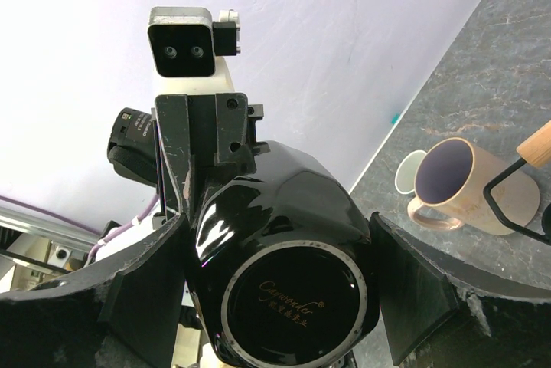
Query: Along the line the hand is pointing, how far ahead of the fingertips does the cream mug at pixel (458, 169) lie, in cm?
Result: About 19.4 centimetres along the axis.
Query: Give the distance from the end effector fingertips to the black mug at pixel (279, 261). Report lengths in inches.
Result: Around 1.9 inches to the black mug at pixel (279, 261).
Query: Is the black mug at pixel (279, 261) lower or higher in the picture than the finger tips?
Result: The black mug at pixel (279, 261) is lower in the picture.
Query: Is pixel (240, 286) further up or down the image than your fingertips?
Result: In the image, pixel (240, 286) appears further down.
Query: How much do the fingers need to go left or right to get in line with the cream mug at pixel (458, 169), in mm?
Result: Roughly 216 millimetres right for the cream mug at pixel (458, 169).
